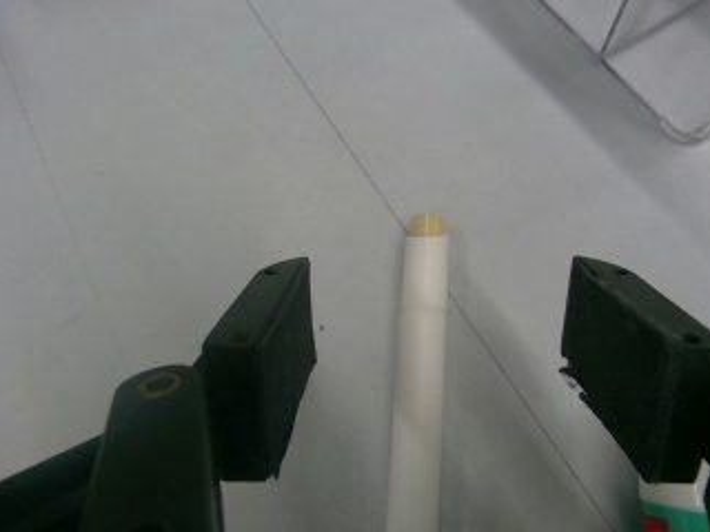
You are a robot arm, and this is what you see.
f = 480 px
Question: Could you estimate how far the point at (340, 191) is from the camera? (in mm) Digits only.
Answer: 156

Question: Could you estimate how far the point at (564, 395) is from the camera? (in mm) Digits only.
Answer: 126

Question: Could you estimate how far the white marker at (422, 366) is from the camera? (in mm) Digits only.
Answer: 124

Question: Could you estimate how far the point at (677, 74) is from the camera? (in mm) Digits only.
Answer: 150

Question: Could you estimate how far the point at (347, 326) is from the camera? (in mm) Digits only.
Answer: 141

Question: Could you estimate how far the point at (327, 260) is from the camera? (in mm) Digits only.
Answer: 149

